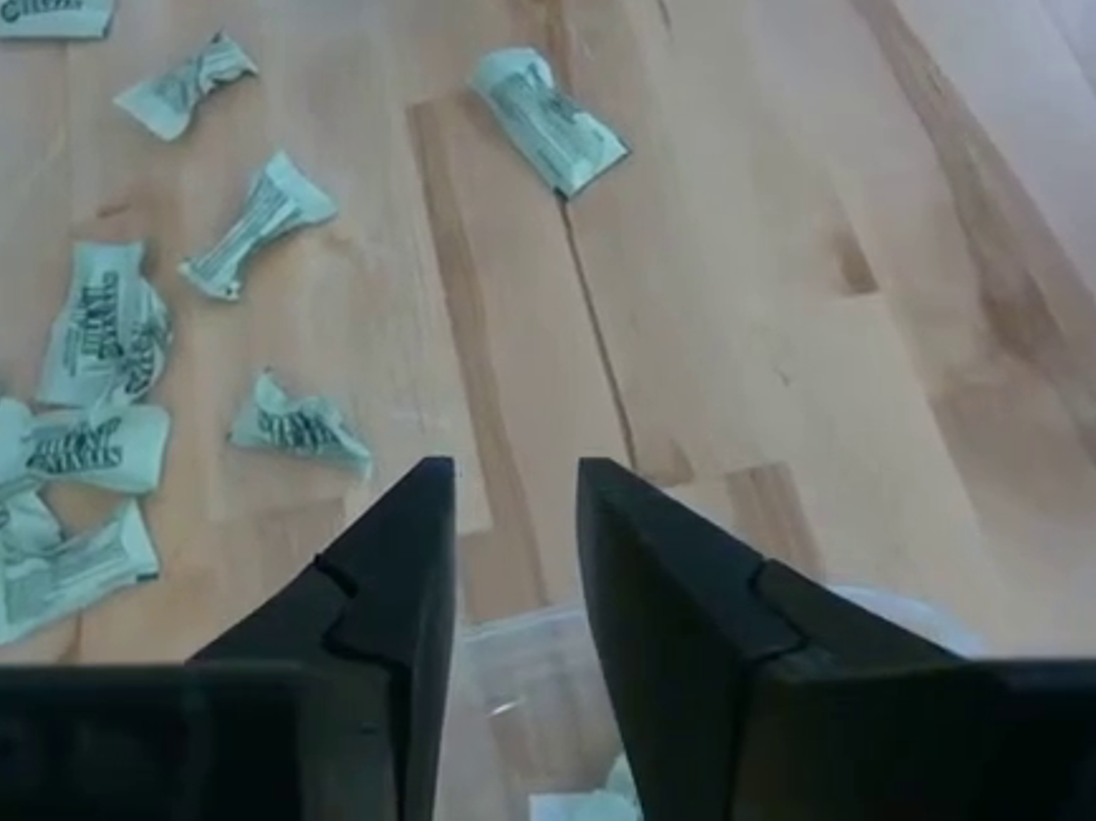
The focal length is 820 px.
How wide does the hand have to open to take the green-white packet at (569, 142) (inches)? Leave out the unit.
0.9

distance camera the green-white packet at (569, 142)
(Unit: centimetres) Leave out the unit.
28.0

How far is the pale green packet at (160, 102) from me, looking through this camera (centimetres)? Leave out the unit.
30.2

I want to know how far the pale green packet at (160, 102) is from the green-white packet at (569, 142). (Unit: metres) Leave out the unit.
0.151

